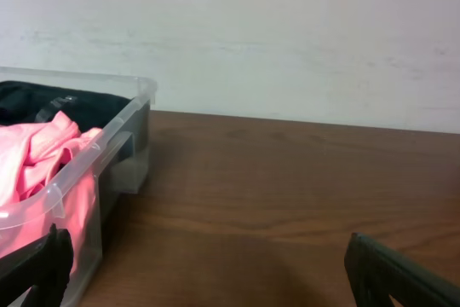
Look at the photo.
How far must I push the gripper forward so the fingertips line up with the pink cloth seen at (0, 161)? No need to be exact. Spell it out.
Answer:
Twelve centimetres
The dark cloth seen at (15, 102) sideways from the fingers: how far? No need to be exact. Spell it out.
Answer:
Left by twenty-one centimetres
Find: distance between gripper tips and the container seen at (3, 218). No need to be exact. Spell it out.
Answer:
Thirteen centimetres
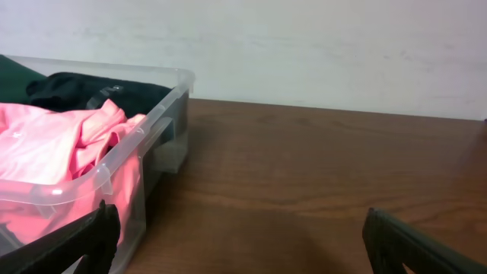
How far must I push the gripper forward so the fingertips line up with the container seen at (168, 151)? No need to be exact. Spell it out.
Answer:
Twenty-four centimetres
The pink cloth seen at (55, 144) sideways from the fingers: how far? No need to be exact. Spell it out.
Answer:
Left by sixteen centimetres
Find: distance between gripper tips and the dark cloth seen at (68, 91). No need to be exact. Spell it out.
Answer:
Thirty centimetres
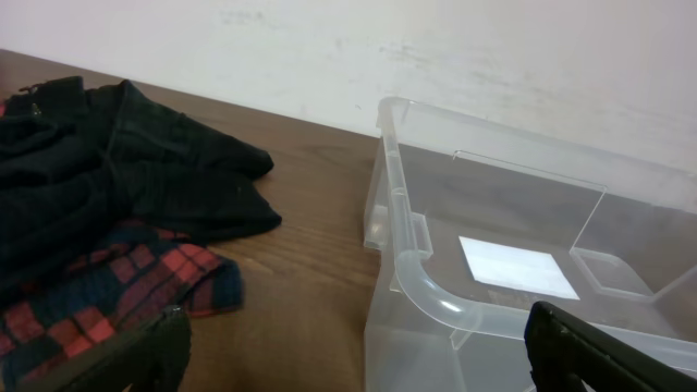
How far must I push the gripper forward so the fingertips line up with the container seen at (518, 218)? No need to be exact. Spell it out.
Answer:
Thirty-one centimetres
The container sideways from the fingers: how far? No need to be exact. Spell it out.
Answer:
Right by twenty centimetres
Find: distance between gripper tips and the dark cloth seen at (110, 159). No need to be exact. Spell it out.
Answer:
Twenty-three centimetres
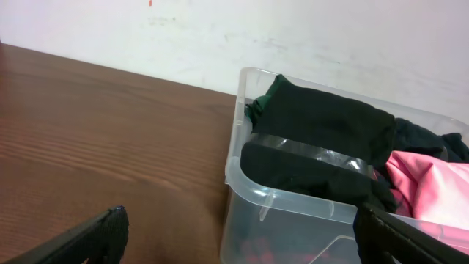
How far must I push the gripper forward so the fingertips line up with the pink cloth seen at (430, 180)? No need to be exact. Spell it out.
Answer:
Eleven centimetres
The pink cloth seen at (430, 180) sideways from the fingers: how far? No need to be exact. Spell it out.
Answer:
Right by nineteen centimetres
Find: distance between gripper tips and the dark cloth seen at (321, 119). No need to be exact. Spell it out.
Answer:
Seventeen centimetres
